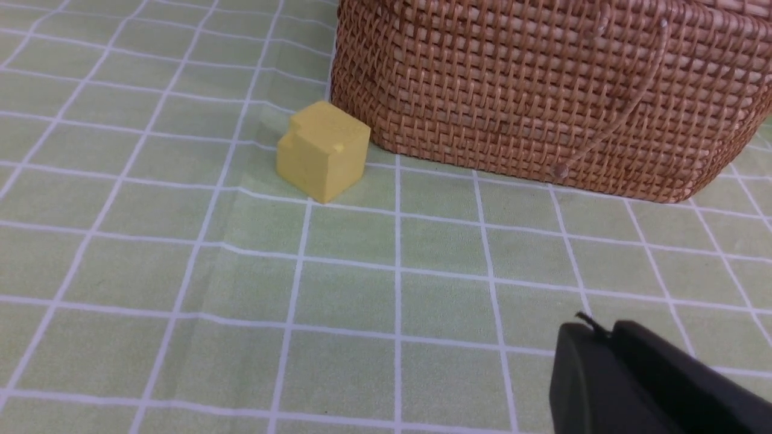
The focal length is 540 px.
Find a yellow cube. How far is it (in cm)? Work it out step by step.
Pixel: (323, 150)
Edge pixels: (299, 190), (346, 113)
Size in the image = sqrt((346 - 299)^2 + (190 - 113)^2) = 90 px
Real size: about 5.0 cm
Depth = focal length * real size / size in the image = 540 * 5.0 / 90 = 30.0 cm
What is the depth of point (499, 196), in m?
0.332
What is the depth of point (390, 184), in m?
0.323
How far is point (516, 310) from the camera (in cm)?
27.3
